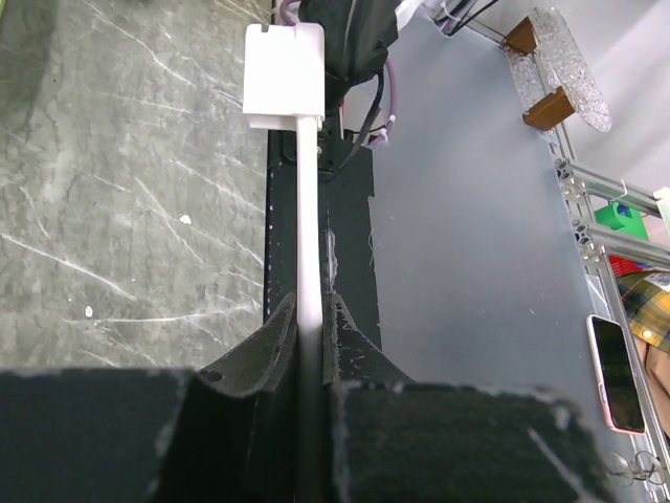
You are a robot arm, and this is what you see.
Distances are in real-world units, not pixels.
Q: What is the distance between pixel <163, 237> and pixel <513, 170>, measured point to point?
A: 51.7 centimetres
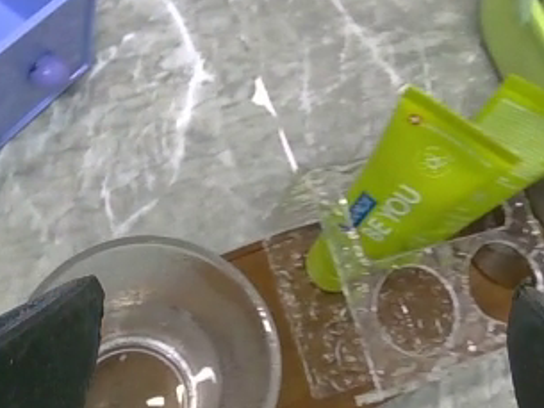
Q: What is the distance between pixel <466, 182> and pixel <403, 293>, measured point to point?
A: 5.9 centimetres
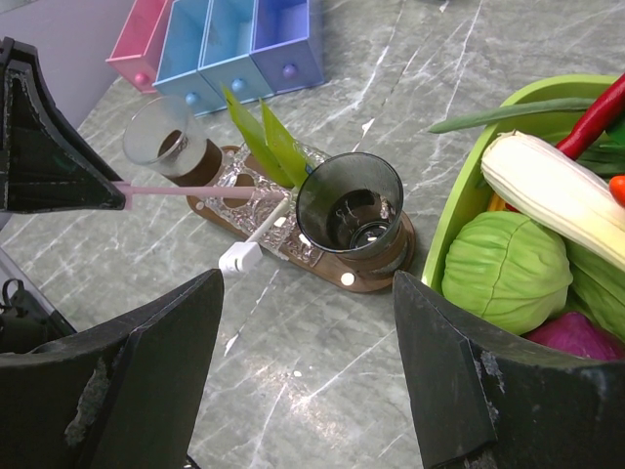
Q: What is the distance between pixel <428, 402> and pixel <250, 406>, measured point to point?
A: 33.8 centimetres
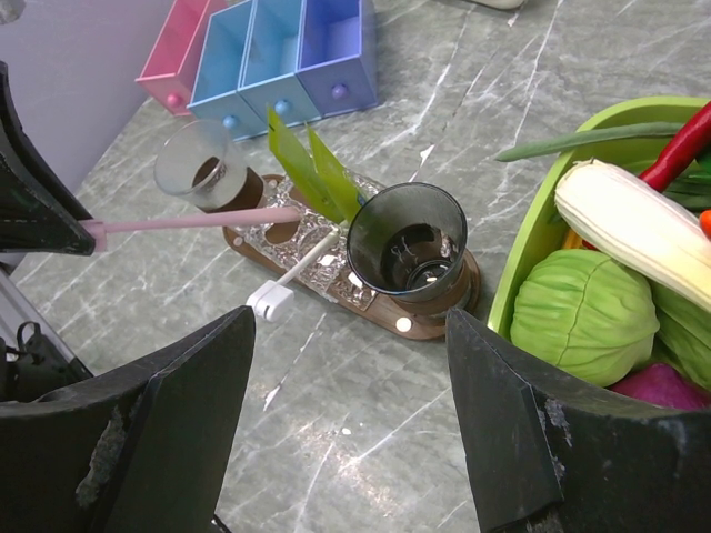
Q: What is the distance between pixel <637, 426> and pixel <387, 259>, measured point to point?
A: 29.4 centimetres
